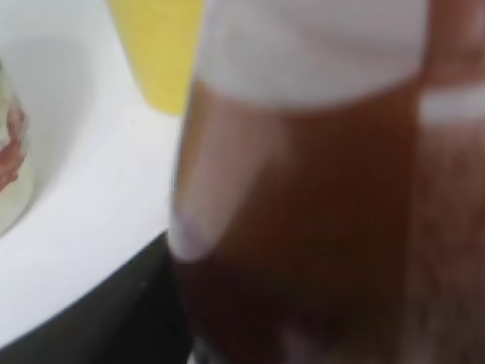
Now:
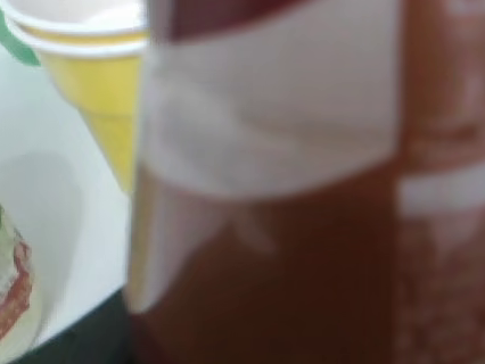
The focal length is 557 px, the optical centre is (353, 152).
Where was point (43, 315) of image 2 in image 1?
[34, 193]
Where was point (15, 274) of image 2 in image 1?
[6, 139]
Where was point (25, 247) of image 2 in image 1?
[22, 116]
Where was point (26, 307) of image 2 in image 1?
[14, 178]
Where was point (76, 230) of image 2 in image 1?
[83, 117]
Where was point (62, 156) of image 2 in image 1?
[80, 43]
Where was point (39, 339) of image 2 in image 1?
[27, 216]
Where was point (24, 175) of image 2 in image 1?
[38, 56]
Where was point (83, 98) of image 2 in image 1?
out of view
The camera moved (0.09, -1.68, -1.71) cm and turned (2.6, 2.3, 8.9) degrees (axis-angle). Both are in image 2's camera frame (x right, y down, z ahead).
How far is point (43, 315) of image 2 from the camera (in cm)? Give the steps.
Same point in image 1: (34, 193)
Lens distortion: small
With the camera's turn undone = (34, 193) rotated by (-2.6, -2.3, -8.9) degrees = (14, 272)
Disparity in y = 272 - 315 = -43 px
Pixels from centre = 272 - 152 = 120 px
Depth = (focal length * move down - pixels from centre * move ahead) / disparity = (557 * (-1.68) - 120 * (-1.71)) / (-43) = (-935.76 - (-205.2)) / (-43) = -730.56 / (-43) = 17.0 cm
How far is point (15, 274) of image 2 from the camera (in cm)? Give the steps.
Same point in image 1: (6, 139)
Lens distortion: small
With the camera's turn undone = (6, 139) rotated by (-2.6, -2.3, -8.9) degrees = (-22, 221)
Disparity in y = 221 - 274 = -53 px
Pixels from centre = 221 - 152 = 69 px
Depth = (focal length * move down - pixels from centre * move ahead) / disparity = (557 * (-1.68) - 69 * (-1.71)) / (-53) = (-935.76 - (-117.99)) / (-53) = -817.77 / (-53) = 15.4 cm
